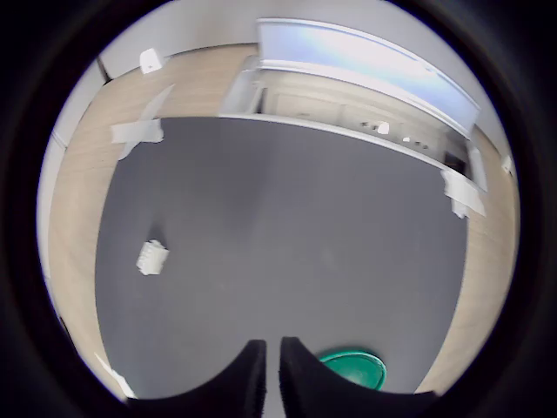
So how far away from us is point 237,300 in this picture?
17 cm

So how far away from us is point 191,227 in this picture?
18 cm

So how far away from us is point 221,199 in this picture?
19 cm

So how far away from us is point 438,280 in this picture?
16 cm

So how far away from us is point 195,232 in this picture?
18 cm

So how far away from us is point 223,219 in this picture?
18 cm

